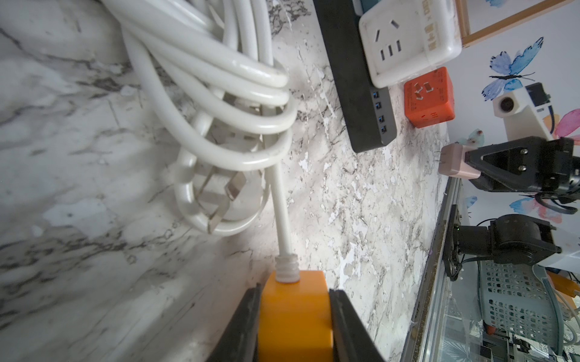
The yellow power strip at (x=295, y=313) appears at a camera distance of 0.076 m.
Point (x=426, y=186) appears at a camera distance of 0.394 m.
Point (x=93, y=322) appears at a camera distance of 0.074 m.
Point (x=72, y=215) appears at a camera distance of 0.072 m.
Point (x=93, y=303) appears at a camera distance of 0.074 m.
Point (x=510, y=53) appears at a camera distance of 0.508 m.
